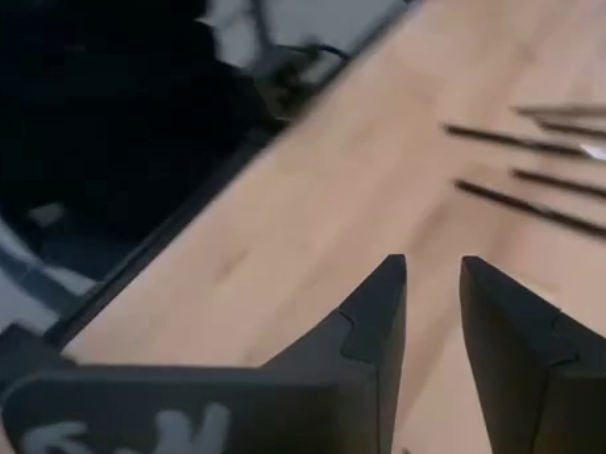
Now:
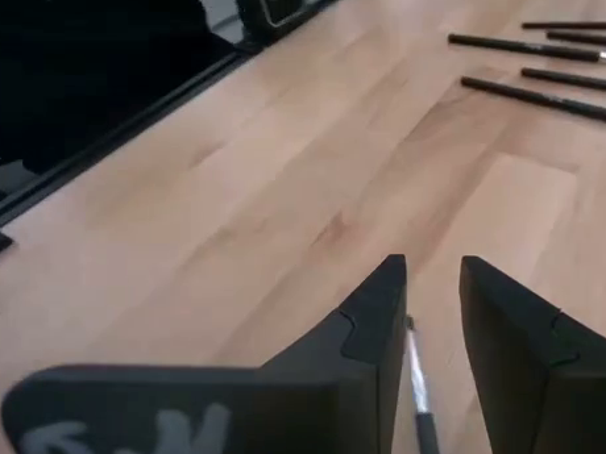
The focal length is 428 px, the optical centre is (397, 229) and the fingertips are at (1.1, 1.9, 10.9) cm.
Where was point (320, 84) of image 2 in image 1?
[327, 186]
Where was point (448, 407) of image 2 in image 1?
out of view
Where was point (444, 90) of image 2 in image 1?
[439, 193]
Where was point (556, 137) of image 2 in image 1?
[539, 249]
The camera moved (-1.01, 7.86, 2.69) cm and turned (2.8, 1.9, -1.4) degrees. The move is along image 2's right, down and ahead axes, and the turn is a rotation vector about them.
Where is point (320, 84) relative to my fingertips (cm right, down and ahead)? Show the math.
Same point in image 1: (327, 186)
Lens distortion: small
With the camera's turn undone = (327, 186) rotated by (-2.8, -1.9, 1.4) degrees = (313, 205)
Shift in y = 205 - 84 = 121 px
Pixels from centre = 205 - 229 = -24 px
Depth = (focal length * move down - pixels from centre * move ahead) / shift = (428 * 7.86 - (-24) * 2.69) / 121 = (3364.08 - (-64.56)) / 121 = 3428.64 / 121 = 28.3 cm
Right of the camera = (x - centre x) * depth / focal length = (320 - 397) * 28.3 / 428 = -5.1 cm
Down from the camera = (y - centre y) * depth / focal length = (84 - 229) * 28.3 / 428 = -9.6 cm
From the fingertips = (right, down, depth) - fingertips = (-5.1, -9.6, 28.3) - (1.1, 1.9, 10.9) = (-6.2, -11.5, 17.4) cm
Would the fingertips close on that exact spot? no
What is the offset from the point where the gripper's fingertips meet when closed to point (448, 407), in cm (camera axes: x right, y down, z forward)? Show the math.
Same point in image 1: out of view, so can't triangulate
Depth ≈ 14.5 cm
Right of the camera = (x - centre x) * depth / focal length = (448 - 397) * 14.5 / 428 = 1.7 cm
Down from the camera = (y - centre y) * depth / focal length = (407 - 229) * 14.5 / 428 = 6.0 cm
From the fingertips = (right, down, depth) - fingertips = (1.7, 6.0, 14.5) - (1.1, 1.9, 10.9) = (0.6, 4.1, 3.6) cm
Would the fingertips close on that exact spot? no
